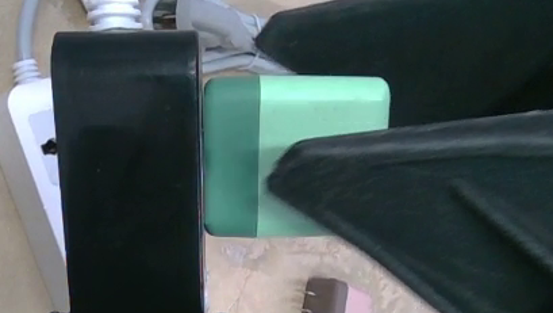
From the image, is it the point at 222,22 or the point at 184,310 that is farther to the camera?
the point at 222,22

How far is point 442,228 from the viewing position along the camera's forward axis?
0.413 feet

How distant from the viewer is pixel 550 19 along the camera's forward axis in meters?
0.177

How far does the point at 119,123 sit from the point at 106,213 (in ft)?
0.064

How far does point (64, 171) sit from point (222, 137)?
38 millimetres

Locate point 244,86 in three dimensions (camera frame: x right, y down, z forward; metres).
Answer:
(-0.008, -0.016, 0.139)

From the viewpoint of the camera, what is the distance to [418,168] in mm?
119

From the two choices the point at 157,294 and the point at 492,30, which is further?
the point at 492,30

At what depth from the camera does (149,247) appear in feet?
0.409

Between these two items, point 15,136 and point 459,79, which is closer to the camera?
point 459,79

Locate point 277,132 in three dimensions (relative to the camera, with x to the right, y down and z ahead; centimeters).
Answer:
(0.0, -0.5, 14.2)

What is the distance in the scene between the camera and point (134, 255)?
0.408ft

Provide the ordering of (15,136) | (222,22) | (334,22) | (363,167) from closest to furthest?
(363,167) → (334,22) → (15,136) → (222,22)

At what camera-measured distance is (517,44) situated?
0.180 m

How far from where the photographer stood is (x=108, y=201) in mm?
121

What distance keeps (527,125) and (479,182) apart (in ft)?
0.043

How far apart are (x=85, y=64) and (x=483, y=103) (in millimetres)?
123

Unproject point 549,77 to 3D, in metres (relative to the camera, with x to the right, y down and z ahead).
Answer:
(0.077, -0.021, 0.185)

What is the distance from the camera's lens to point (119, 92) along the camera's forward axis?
0.118 meters

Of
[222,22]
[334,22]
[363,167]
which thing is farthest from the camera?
[222,22]

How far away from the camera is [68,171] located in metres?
0.119

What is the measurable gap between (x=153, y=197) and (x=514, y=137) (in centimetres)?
7.0
